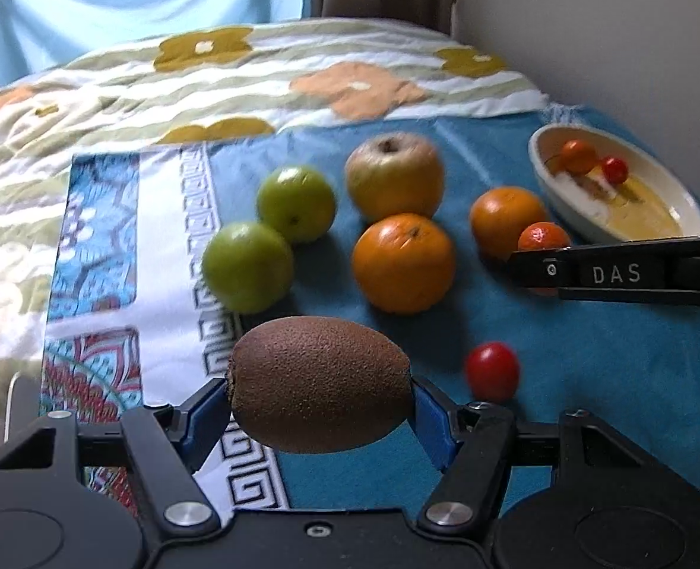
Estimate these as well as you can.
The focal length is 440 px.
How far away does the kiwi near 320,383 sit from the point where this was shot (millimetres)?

129 millimetres.

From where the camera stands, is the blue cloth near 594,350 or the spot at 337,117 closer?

The blue cloth near 594,350.

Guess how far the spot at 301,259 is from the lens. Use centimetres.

30.1 centimetres.

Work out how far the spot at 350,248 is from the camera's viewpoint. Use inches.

12.3 inches.

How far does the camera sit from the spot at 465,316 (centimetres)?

28.1 centimetres.

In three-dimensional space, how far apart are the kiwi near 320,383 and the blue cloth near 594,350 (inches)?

8.8 inches.

